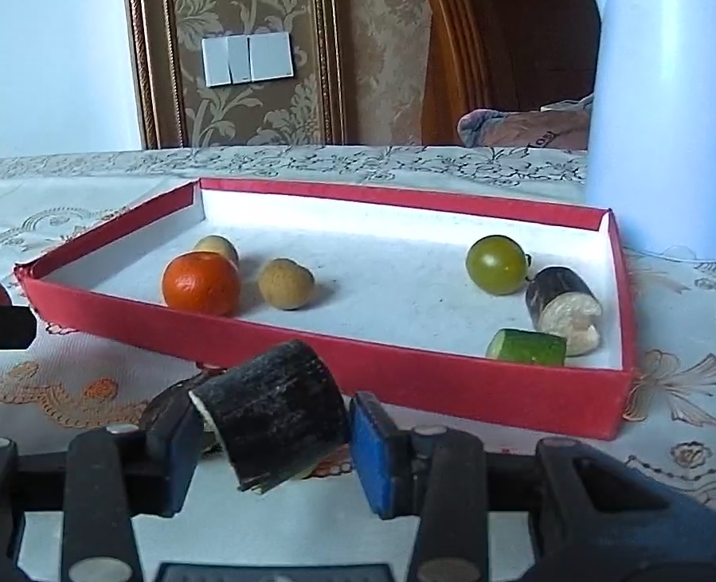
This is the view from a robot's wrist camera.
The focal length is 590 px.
the tray at (372,372) camera depth (metres): 0.25
z offset the spot at pixel (142,46) from the spot at pixel (391,523) (metres): 0.73
viewer distance to the spot at pixel (643,460) (metres): 0.21
the spot at pixel (253,2) or the spot at pixel (197,363) nearer camera: spot at pixel (197,363)
the spot at pixel (563,181) vs the spot at pixel (608,554) depth delta (metres): 0.50
